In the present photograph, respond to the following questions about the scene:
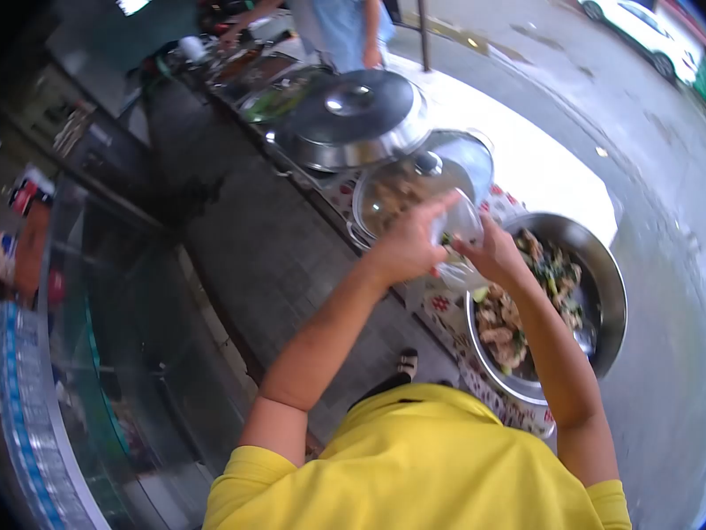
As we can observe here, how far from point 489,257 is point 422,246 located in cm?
10.8

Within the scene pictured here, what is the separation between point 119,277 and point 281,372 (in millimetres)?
2189

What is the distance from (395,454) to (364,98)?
2.142 feet

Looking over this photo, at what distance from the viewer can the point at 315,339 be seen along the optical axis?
0.289 meters

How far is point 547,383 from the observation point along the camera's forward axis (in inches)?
9.68

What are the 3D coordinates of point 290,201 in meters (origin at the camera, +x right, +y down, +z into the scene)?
(-0.408, -0.418, 1.718)

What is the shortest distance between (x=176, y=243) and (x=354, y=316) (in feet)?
6.020

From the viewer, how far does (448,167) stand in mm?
509

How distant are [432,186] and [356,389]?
3.523ft

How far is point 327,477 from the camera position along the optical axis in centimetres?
16.6

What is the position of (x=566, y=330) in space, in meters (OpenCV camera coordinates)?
(0.249, 0.075, 0.239)

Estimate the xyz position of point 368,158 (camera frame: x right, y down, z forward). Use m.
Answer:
(0.035, -0.253, 0.610)

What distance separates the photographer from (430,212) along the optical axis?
29.2 centimetres

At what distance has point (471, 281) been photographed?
47.0cm

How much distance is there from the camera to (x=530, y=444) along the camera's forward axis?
178mm

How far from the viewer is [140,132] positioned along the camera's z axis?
208.6 centimetres

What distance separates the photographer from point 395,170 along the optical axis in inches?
21.89
